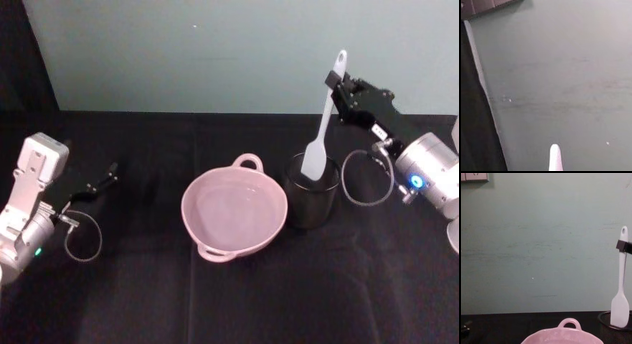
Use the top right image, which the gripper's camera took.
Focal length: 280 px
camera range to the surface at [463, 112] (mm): 941
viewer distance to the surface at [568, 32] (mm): 747
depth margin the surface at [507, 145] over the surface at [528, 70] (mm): 136
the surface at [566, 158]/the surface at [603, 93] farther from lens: surface at [566, 158]
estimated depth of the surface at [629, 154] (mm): 738
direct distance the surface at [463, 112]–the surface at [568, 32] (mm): 462
